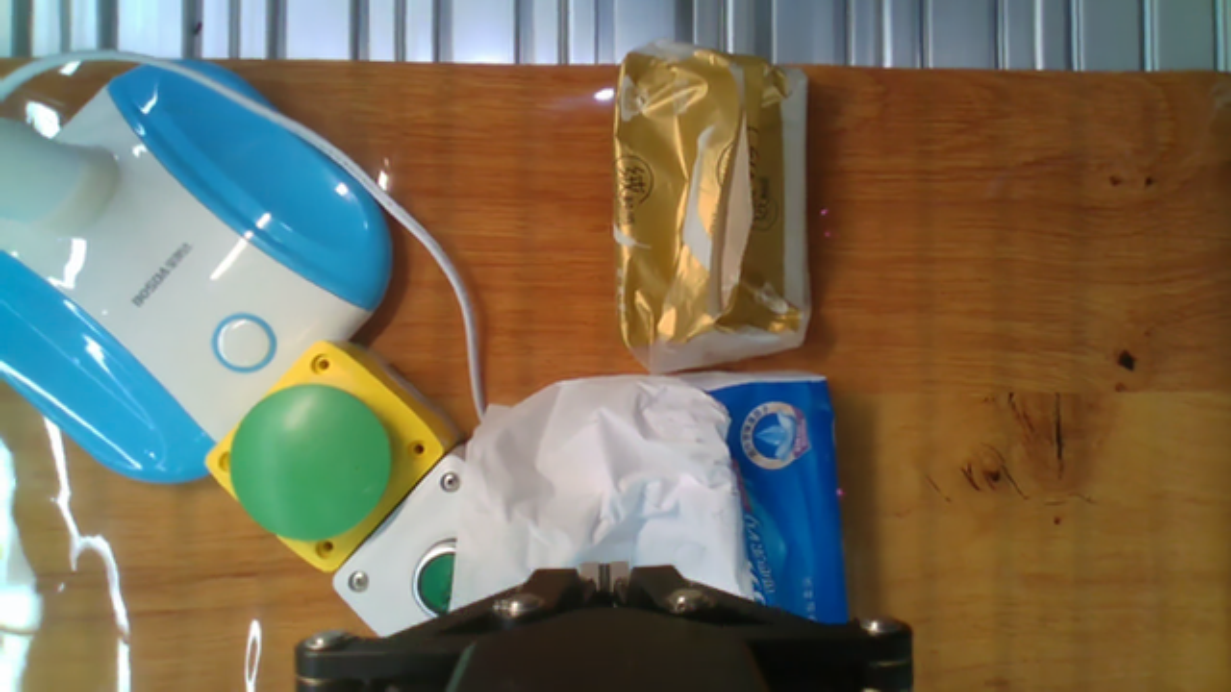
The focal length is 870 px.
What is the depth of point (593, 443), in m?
0.370
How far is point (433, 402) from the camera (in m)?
0.423
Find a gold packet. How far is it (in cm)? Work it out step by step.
Position in the image: (712, 106)
Endpoints: (709, 50), (712, 363)
Apparent size = √((712 - 709)² + (363 - 50)²) = 313 px
Actual size ≈ 14.1 cm
Distance from the camera = focal length · actual size / apparent size = 870 · 14.1 / 313 = 39.2 cm
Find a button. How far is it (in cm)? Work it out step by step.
Position in the image: (245, 345)
Endpoints: (245, 314), (245, 371)
Apparent size = 371 - 314 = 57 px
Actual size ≈ 2.6 cm
Distance from the camera = focal length · actual size / apparent size = 870 · 2.6 / 57 = 39.7 cm
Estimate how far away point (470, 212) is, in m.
0.426
